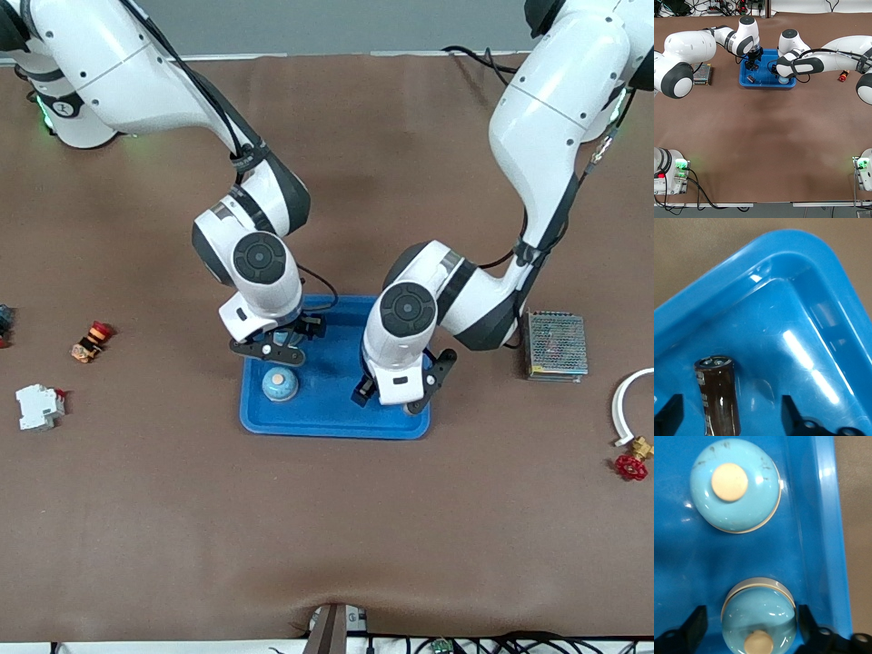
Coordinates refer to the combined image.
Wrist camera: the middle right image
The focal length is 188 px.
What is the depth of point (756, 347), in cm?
15.1
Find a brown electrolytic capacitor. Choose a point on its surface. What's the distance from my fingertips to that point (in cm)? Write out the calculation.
Where the fingertips would meet: pixel (732, 406), depth ≈ 16.4 cm
Brown electrolytic capacitor: pixel (717, 399), depth ≈ 12.9 cm
Ahead = object depth − fingertip depth = 12.9 − 16.4 = -3.5 cm
Right of the fingertips ≈ -0.8 cm
Down from the fingertips ≈ -1.8 cm
Distance = √(ahead² + right² + down²) = √((-3.5)² + (-0.8)² + (-1.8)²) = 4.0 cm
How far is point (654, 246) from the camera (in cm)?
13.8
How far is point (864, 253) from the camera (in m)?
0.137
